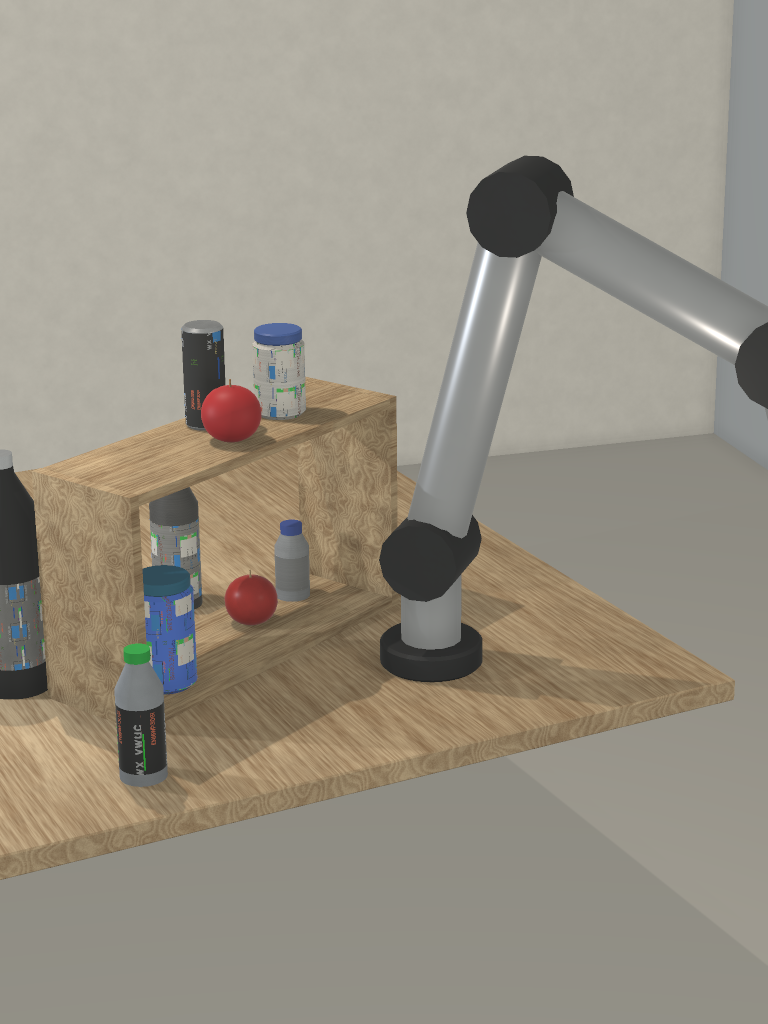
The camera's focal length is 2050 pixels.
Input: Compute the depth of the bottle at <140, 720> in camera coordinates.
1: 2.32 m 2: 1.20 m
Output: 1
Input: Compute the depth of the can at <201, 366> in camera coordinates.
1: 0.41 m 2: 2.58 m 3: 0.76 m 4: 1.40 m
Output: 2
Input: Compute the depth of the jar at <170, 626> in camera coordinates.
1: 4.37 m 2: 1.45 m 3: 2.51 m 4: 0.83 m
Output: 3
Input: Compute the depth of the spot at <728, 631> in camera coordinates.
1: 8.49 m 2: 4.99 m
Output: 2
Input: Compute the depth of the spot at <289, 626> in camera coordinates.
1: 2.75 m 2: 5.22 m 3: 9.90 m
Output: 1
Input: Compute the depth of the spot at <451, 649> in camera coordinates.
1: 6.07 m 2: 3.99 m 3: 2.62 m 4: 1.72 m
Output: 3
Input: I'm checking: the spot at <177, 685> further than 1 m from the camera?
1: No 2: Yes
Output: 2
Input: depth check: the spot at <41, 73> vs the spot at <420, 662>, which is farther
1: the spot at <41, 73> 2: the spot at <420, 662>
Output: 1
